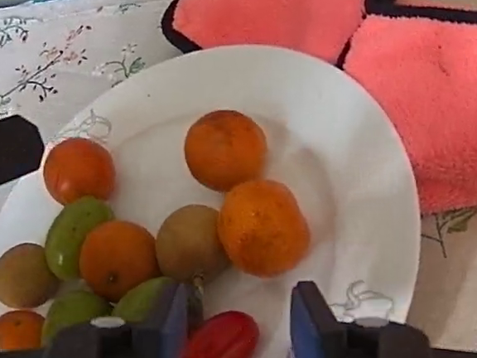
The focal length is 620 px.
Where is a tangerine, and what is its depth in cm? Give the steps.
Location: (261, 223)
Edge pixels: (241, 184), (283, 273)
Span in pixels = sqrt((283 - 241)**2 + (273 - 184)**2) = 98 px
Real span ~ 3.3 cm
Depth = focal length * real span / span in pixels = 620 * 3.3 / 98 = 20.9 cm
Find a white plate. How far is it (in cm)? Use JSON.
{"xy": [339, 152], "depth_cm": 22.6}
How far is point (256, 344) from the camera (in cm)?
19.7
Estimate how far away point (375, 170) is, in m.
0.211
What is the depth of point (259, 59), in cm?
26.6
